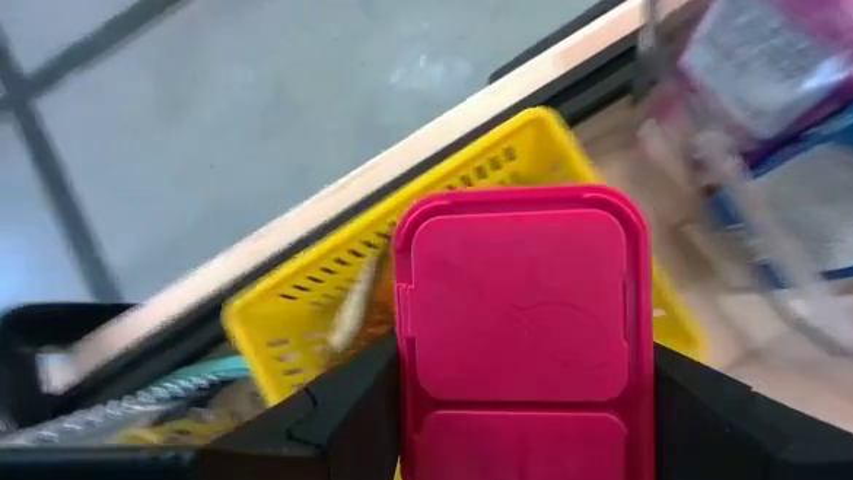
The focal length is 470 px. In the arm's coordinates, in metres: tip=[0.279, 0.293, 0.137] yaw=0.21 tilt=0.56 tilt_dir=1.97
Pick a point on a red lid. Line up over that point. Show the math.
Red lid: at (522, 260)
Going straight down, the gripper lands at: (514, 349)
Offset right in the picture ~ 0.002 m
Offset up in the picture ~ 0.015 m
Picture right, in the arm's axes = (cos(yaw), sin(yaw)) = (cos(0.21), sin(0.21)) = (0.978, 0.208)
Picture up, in the arm's axes = (-sin(yaw), cos(yaw)) = (-0.208, 0.978)
Move = offset right * picture right + offset up * picture up = 0.002 * (0.978, 0.208) + 0.015 * (-0.208, 0.978) = (-0.001, 0.015) m
New position = tip + move = (0.279, 0.293) + (-0.001, 0.015) = (0.278, 0.308) m
Distance to move = sqrt((-0.001)**2 + 0.015**2) = 0.015 m
Lined up before moving (within 0.02 m)? 0.015 < 0.02, so yes
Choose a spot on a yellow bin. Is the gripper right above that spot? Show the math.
Yellow bin: at (527, 153)
Going straight down, the gripper lands at: (514, 349)
Offset right in the picture ~ 0.004 m
Offset up in the picture ~ 0.084 m
Picture right, in the arm's axes = (cos(yaw), sin(yaw)) = (cos(0.21), sin(0.21)) = (0.978, 0.208)
Picture up, in the arm's axes = (-sin(yaw), cos(yaw)) = (-0.208, 0.978)
Move = offset right * picture right + offset up * picture up = 0.004 * (0.978, 0.208) + 0.084 * (-0.208, 0.978) = (-0.014, 0.083) m
New position = tip + move = (0.279, 0.293) + (-0.014, 0.083) = (0.265, 0.376) m
Distance to move = sqrt((-0.014)**2 + 0.083**2) = 0.084 m
Lined up (within 0.02 m)? 0.084 >= 0.02, so no
